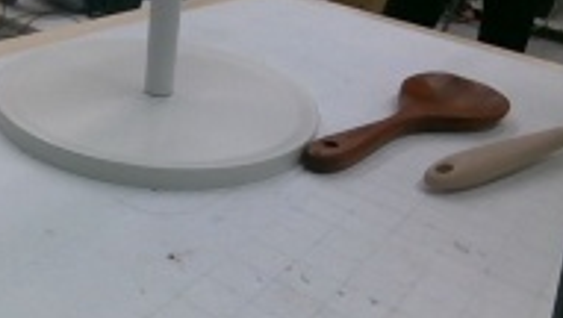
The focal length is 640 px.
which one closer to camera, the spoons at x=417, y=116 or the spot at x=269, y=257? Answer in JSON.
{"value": "spot at x=269, y=257"}
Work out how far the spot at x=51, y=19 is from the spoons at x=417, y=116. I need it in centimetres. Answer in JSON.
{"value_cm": 225.0}
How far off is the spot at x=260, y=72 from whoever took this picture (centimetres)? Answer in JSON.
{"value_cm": 47.6}
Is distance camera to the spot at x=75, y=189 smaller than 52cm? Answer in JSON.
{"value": true}
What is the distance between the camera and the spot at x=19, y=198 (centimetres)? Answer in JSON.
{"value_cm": 29.7}
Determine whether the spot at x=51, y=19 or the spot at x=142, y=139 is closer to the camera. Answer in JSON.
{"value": "spot at x=142, y=139"}
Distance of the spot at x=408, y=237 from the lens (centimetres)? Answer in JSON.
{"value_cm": 33.2}
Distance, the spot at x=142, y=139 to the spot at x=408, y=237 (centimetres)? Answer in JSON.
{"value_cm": 14.9}
